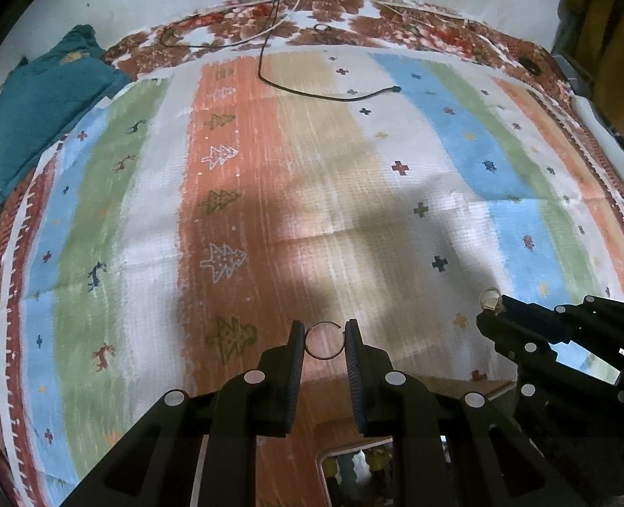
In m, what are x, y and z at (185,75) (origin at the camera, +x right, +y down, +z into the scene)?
(-0.234, -0.327, 0.356)

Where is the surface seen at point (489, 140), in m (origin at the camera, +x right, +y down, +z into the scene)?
(0.266, -0.177, 0.306)

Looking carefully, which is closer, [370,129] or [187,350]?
[187,350]

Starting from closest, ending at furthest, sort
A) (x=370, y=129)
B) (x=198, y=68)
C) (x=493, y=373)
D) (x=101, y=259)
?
(x=493, y=373) < (x=101, y=259) < (x=370, y=129) < (x=198, y=68)

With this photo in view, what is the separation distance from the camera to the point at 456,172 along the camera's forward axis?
26.9 centimetres

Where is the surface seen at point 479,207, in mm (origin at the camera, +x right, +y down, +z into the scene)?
(181, -52, 241)

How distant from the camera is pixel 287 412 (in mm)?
65

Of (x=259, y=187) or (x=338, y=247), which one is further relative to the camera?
(x=259, y=187)

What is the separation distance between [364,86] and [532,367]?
0.405 meters

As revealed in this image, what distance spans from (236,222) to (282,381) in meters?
0.181

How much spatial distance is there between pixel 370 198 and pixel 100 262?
0.933 feet

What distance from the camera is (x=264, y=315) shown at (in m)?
0.199

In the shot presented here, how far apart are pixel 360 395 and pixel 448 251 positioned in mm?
200

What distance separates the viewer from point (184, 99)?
318 mm

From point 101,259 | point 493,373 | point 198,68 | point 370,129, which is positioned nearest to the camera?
point 493,373

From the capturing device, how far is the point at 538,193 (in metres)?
0.269

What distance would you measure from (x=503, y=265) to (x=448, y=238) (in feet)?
0.239

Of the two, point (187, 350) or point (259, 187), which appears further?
point (259, 187)

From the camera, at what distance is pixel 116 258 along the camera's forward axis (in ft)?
0.681

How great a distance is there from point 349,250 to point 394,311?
6.4 cm

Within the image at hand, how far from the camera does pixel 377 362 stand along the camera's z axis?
84 mm

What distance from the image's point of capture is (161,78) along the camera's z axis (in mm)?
358

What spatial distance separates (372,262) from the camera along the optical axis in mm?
222
